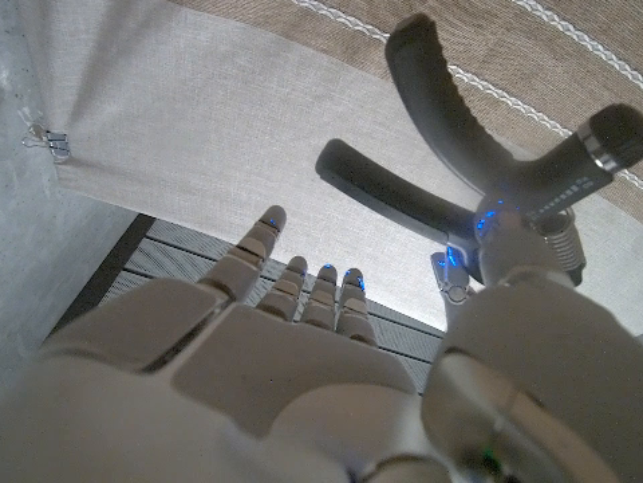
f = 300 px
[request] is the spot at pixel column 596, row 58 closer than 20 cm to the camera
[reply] no
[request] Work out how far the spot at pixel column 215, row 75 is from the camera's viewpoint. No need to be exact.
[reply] 55 cm
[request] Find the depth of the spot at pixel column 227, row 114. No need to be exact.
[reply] 59 cm
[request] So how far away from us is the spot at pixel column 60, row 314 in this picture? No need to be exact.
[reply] 115 cm
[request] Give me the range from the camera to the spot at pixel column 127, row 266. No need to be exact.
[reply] 135 cm
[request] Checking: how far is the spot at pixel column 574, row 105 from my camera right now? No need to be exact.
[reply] 49 cm
